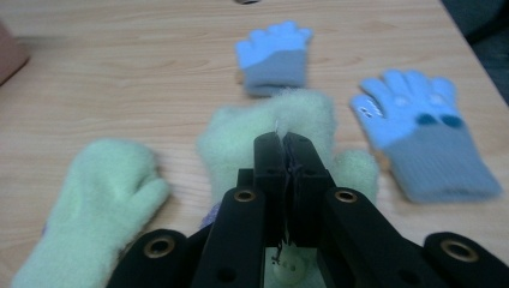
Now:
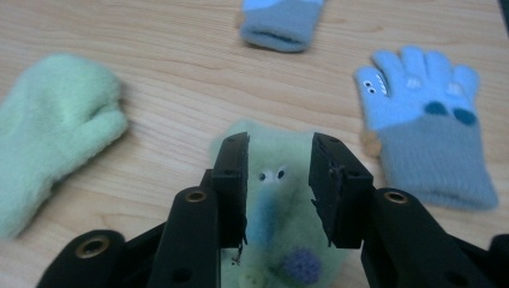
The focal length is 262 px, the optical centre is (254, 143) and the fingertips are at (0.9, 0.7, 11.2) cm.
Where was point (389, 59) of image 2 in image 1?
[375, 84]
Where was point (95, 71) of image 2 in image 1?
[134, 148]
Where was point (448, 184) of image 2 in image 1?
[454, 182]
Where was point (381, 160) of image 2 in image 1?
[393, 173]
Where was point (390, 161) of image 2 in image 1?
[401, 172]
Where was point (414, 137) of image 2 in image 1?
[415, 147]
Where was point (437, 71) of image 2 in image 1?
[418, 87]
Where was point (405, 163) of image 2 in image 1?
[413, 172]
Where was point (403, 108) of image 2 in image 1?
[399, 124]
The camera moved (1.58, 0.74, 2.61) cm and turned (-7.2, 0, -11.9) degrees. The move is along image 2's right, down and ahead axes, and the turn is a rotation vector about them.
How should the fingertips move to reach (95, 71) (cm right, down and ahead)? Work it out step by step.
Same point in image 1: (134, 148)
Lens distortion: small
Corrected for the turn = (134, 148) rotated by (7.2, 0, 11.9) degrees = (138, 90)
Shift in x = 138 − 95 = 43 px
Pixels from centre = 138 − 254 = -116 px
Depth = (focal length × move right − pixels from centre × move ahead) / shift = (262 × 1.58 − (-116) × 2.61) / 43 = (413.96 − (-302.76)) / 43 = 716.72 / 43 = 16.7 cm
Right of the camera = (x − centre x) × depth / focal length = (95 − 254) × 16.7 / 262 = -10.1 cm
Down from the camera = (y − centre y) × depth / focal length = (71 − 143) × 16.7 / 262 = -4.6 cm
Offset = (right, down, depth) − fingertips = (-10.1, -4.6, 16.7) − (0.9, 0.7, 11.2) = (-11.0, -5.3, 5.5) cm
Between the fingers? no
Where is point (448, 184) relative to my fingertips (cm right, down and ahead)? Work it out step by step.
Same point in image 1: (454, 182)
Lens distortion: small
Corrected for the turn = (454, 182) rotated by (7.2, 0, 11.9) degrees = (441, 188)
Shift in x = 441 − 448 = -7 px, too small to triangulate
Estimated depth ≈ 13.4 cm
Right of the camera ≈ 10.1 cm
Down from the camera ≈ 2.1 cm
Offset = (right, down, depth) − fingertips = (10.1, 2.1, 13.4) − (0.9, 0.7, 11.2) = (9.2, 1.4, 2.2) cm
Between the fingers? no
